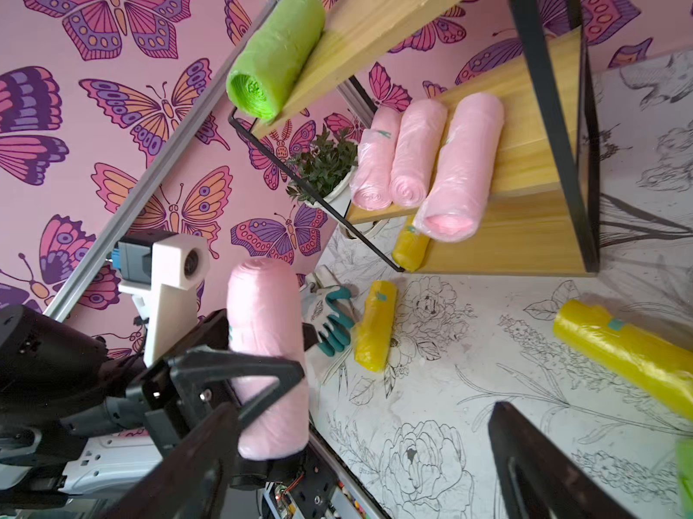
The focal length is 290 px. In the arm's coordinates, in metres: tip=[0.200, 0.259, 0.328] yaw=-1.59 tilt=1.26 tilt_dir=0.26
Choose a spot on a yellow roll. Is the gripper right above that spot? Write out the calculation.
Yellow roll: at (410, 245)
Where the gripper would land: (578, 487)
Error right in the image ~ -0.114 m
Error up in the image ~ 0.312 m
Image right, in the arm's axes = (cos(yaw), sin(yaw)) = (cos(-1.59), sin(-1.59)) = (-0.019, -1.000)
Image up, in the arm's axes = (-sin(yaw), cos(yaw)) = (1.000, -0.019)
Move = error right * image right + error up * image up = -0.114 * (-0.019, -1.000) + 0.312 * (1.000, -0.019) = (0.314, 0.108) m
New position = tip + move = (0.200, 0.259) + (0.314, 0.108) = (0.514, 0.367) m
Distance to move = sqrt(0.314**2 + 0.108**2) = 0.332 m
Lined up (within 0.02 m)? 0.332 >= 0.02, so no
